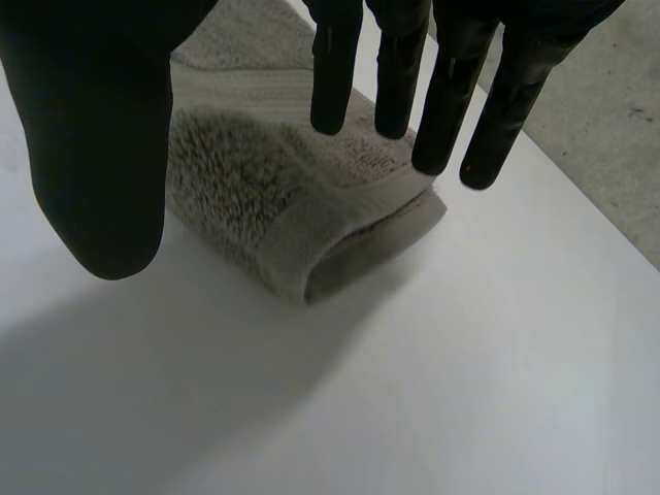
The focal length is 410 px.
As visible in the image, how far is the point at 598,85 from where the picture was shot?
0.51 meters

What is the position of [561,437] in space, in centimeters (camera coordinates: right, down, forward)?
(17.1, 14.1, 29.2)

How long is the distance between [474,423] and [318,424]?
11.7 cm

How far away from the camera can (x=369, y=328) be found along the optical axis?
0.734 ft

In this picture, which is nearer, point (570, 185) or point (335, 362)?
point (335, 362)

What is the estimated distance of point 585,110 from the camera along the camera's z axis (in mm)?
523

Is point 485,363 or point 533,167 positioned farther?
point 533,167

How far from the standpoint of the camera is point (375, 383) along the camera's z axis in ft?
0.69

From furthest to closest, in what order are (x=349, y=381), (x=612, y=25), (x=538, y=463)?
(x=612, y=25) > (x=538, y=463) > (x=349, y=381)

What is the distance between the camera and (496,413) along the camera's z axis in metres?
0.26

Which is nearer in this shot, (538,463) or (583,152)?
(538,463)

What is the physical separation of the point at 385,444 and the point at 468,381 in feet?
0.31

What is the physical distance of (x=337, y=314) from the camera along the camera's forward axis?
21.3cm

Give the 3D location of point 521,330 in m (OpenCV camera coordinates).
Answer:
(0.159, 0.071, 0.330)

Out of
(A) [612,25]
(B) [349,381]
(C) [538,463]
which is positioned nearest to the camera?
(B) [349,381]

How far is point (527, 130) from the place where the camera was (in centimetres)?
56.3

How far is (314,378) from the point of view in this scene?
0.19m

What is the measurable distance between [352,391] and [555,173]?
508mm

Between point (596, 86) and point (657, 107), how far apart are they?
0.235 ft

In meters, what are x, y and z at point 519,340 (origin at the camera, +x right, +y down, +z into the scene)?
(0.153, 0.077, 0.321)

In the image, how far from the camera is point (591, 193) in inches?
21.60
